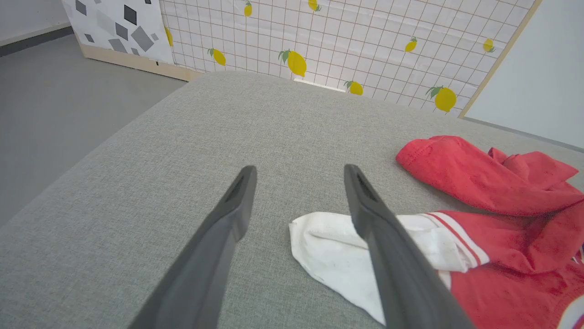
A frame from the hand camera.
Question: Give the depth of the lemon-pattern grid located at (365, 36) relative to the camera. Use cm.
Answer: 75.8 cm.

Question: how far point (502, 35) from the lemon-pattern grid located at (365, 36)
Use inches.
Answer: 16.6 in.

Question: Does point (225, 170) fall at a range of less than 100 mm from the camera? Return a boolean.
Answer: False

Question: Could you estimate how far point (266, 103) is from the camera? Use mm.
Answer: 333 mm.

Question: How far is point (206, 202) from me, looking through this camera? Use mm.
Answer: 201 mm.

